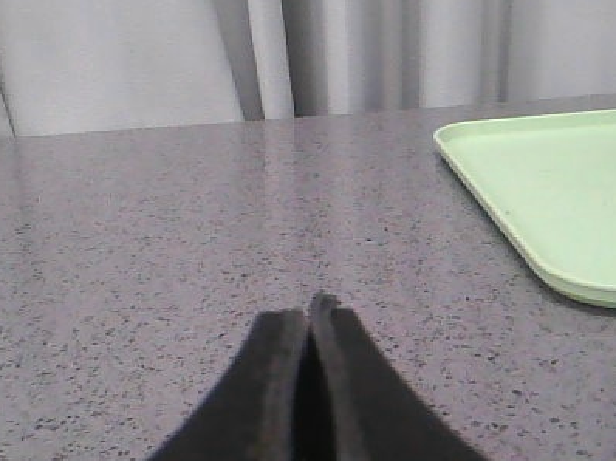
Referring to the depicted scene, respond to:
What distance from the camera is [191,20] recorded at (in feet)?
2.01

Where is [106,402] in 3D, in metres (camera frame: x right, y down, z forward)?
(-0.074, 0.063, 0.284)

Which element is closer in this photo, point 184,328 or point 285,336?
point 285,336

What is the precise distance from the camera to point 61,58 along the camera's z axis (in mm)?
621

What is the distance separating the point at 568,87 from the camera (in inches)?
26.60

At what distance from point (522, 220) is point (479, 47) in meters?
0.29

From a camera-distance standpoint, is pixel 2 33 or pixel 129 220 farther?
pixel 2 33

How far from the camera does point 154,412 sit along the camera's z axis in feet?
0.91

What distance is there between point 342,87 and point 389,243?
11.13 inches

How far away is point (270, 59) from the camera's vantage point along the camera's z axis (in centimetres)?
62.7

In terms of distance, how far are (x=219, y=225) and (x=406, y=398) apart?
1.162 feet

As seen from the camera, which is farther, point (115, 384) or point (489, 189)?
point (489, 189)

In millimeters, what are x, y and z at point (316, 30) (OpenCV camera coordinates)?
(7, -171, 640)

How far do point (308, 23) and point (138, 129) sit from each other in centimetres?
17.2

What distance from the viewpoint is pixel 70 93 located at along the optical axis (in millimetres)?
634

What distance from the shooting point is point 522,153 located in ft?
1.71

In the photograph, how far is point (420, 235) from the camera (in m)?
0.41

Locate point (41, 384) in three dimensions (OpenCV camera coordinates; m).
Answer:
(-0.103, 0.059, 0.298)

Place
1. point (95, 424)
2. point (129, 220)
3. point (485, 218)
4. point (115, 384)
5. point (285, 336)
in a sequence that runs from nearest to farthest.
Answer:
point (285, 336), point (95, 424), point (115, 384), point (485, 218), point (129, 220)

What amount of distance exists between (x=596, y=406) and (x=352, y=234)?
0.18 meters

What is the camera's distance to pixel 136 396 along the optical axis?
28.7 cm

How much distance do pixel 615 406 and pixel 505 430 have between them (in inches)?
1.62

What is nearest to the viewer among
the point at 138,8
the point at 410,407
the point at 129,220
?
the point at 410,407
